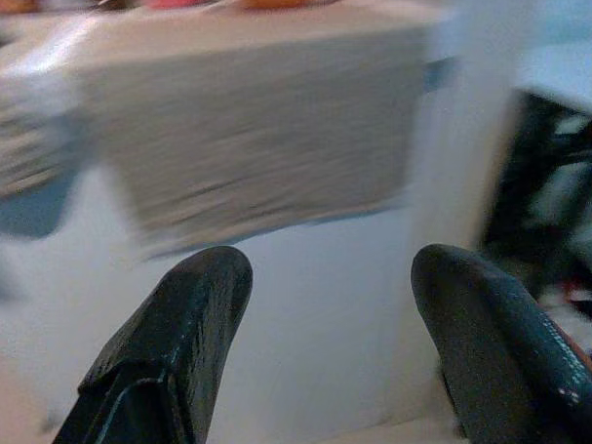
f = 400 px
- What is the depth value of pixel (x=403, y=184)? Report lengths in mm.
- 500 millimeters
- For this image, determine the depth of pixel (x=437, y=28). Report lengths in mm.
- 385 millimeters
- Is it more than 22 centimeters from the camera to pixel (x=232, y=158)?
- yes
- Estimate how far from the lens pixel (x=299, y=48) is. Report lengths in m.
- 0.360 meters
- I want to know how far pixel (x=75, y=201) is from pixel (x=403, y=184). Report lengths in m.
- 0.373 meters
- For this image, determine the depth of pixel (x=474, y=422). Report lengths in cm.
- 7.3 centimeters
